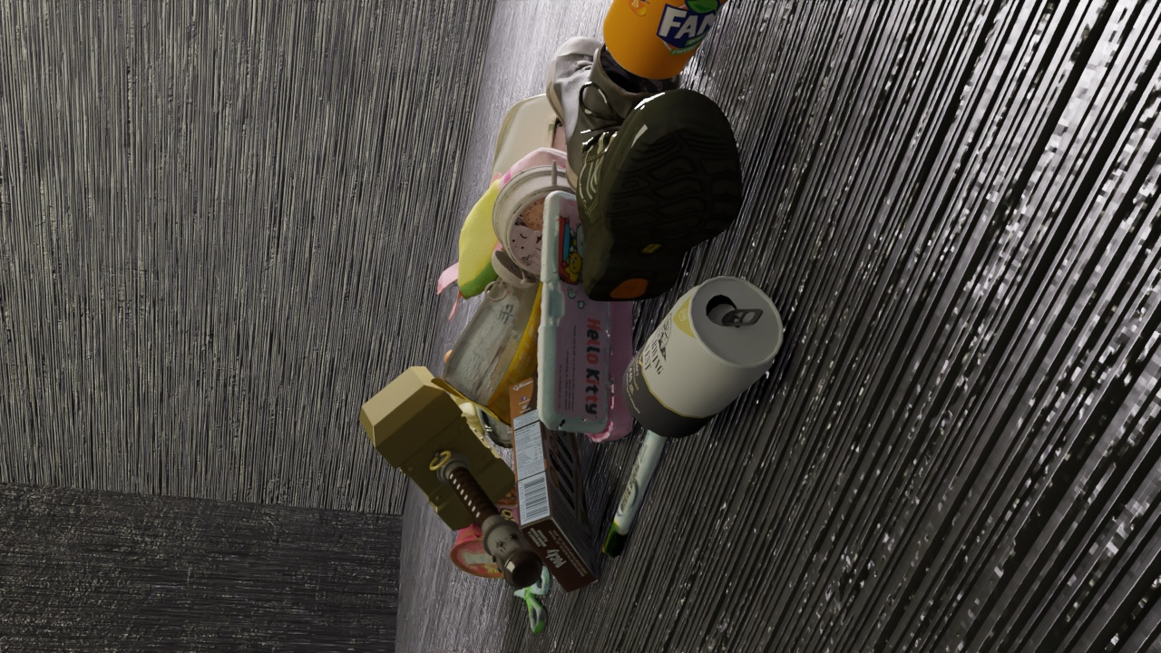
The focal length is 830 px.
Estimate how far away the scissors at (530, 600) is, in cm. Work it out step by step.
Edges: (542, 567), (542, 631)
Physical span across the line of sight ≈ 7.6 cm
Apparent span = 631 − 567 = 64 px
Distance from the camera = focal length × physical span / apparent span = 830 × 7.6 / 64 = 98.6 cm
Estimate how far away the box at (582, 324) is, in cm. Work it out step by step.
Edges: (572, 193), (572, 433)
Physical span across the line of sight ≈ 20.8 cm
Apparent span = 433 − 193 = 240 px
Distance from the camera = focal length × physical span / apparent span = 830 × 20.8 / 240 = 71.9 cm
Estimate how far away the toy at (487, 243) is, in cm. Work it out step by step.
Edges: (552, 146), (448, 318)
Physical span across the line of sight ≈ 22.8 cm
Apparent span = √((552 − 448)² + (318 − 146)²) = 201 px
Distance from the camera = focal length × physical span / apparent span = 830 × 22.8 / 201 = 94.1 cm
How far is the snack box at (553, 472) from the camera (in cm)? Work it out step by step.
Edges: (531, 379), (566, 591)
Physical span across the line of sight ≈ 20.6 cm
Apparent span = √((566 − 531)² + (591 − 379)²) = 215 px
Distance from the camera = focal length × physical span / apparent span = 830 × 20.6 / 215 = 79.5 cm
